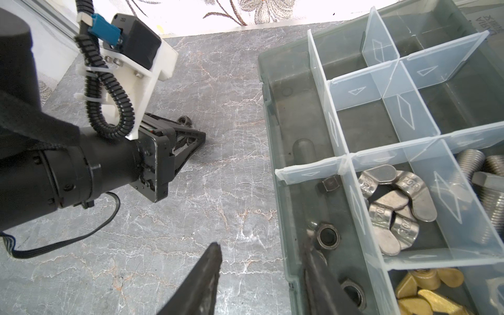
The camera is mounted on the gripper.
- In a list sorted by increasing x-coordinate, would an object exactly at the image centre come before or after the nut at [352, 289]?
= before
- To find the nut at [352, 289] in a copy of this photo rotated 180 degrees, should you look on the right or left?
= left
